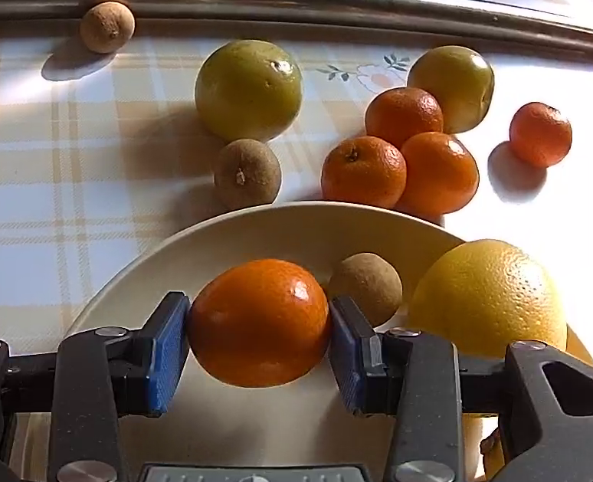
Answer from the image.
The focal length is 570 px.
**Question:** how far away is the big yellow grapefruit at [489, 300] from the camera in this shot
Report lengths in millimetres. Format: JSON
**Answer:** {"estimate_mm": 165}

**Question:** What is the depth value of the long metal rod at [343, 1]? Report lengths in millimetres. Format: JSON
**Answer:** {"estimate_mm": 321}

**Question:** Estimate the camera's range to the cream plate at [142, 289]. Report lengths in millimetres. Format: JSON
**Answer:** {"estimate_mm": 168}

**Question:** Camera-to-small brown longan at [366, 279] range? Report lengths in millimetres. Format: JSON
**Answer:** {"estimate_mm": 193}

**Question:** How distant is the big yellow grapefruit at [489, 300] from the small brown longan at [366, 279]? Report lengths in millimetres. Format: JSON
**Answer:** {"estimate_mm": 45}

